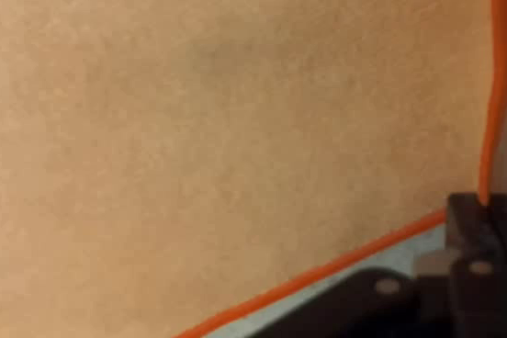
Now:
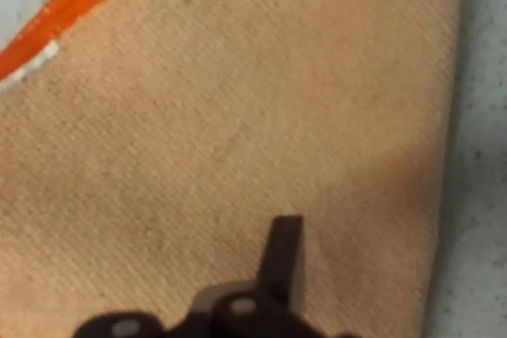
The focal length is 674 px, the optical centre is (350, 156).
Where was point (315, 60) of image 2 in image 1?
out of view
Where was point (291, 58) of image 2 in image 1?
out of view
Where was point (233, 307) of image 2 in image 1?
on the gripper
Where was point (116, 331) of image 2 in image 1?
on the gripper
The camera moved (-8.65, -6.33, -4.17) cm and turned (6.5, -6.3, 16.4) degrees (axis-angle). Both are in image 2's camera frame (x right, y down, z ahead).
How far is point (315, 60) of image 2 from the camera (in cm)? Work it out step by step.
Same point in image 1: out of view, so can't triangulate
Estimated depth: about 19.5 cm
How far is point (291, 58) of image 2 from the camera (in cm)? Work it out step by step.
Same point in image 1: out of view, so can't triangulate
Estimated depth: about 19.4 cm
